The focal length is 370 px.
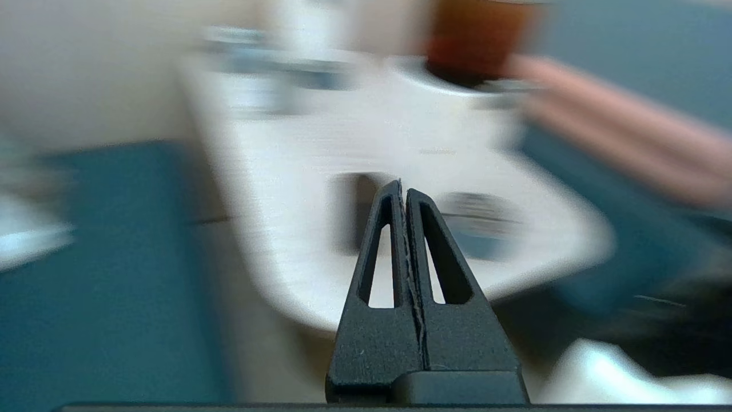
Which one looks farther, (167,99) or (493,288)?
(167,99)

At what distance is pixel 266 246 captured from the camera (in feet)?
1.940

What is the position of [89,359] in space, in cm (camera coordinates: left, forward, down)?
(55.1, 72.3, 30.4)

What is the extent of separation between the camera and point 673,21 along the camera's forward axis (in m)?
1.096

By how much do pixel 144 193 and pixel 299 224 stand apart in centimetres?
76.5

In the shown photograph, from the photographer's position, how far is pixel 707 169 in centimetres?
109.8

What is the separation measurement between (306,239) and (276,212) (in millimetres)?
89

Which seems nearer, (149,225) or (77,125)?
(149,225)

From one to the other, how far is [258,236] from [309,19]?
2.603 ft

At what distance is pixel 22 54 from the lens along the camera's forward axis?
1.074 meters

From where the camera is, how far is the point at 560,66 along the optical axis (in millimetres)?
1419

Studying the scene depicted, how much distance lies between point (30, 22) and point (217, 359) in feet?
3.582

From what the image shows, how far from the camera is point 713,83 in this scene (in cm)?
104.8

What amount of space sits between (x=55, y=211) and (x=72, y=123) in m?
0.419

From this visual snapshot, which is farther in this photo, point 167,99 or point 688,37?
point 167,99

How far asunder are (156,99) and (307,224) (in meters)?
1.037

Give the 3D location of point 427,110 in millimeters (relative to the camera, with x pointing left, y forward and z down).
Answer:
(-96, 586, -152)

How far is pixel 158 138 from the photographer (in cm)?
142.3

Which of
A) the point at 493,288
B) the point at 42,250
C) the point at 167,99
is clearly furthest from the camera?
the point at 167,99

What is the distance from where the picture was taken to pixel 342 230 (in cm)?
58.0

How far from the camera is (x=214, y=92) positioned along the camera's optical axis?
1044 mm

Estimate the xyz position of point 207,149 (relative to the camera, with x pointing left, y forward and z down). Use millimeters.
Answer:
(663, 1544, -238)

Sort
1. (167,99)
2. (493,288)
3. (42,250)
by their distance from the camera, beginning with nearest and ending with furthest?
(493,288), (42,250), (167,99)
